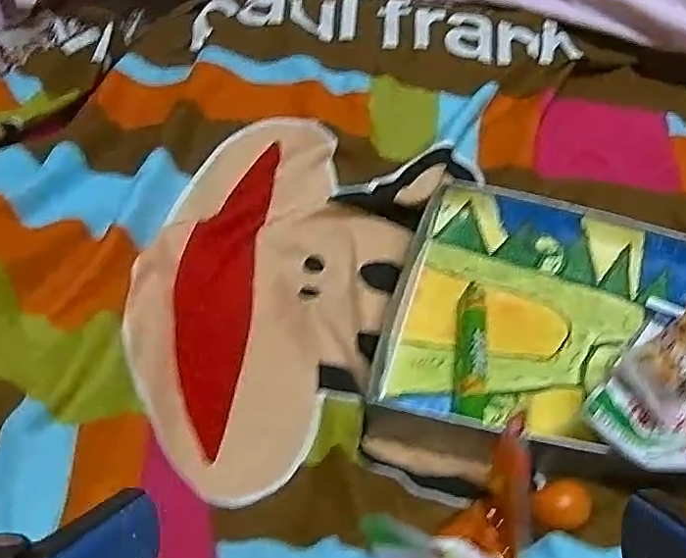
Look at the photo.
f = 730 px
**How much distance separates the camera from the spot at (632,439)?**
approx. 378 millimeters

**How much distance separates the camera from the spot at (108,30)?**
approx. 690 millimeters

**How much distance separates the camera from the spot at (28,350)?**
approx. 367 millimeters

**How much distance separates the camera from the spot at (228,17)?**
approx. 674 millimeters

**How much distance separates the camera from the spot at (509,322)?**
approx. 504 millimeters

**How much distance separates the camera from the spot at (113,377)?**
approx. 378 millimeters

